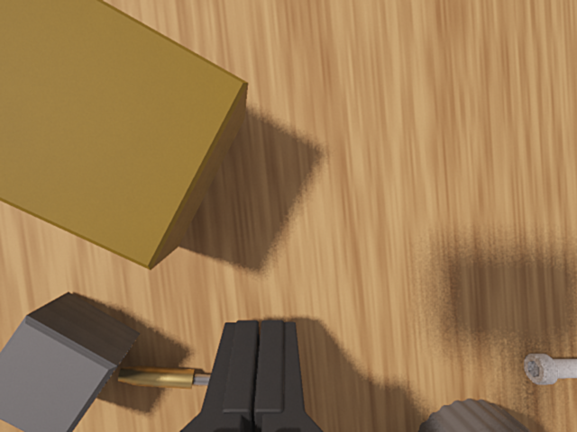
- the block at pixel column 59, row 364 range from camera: 10.9cm
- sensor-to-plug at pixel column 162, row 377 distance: 13.7cm
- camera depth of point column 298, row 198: 14.7cm
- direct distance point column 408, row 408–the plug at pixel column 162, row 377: 10.4cm
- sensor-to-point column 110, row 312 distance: 13.9cm
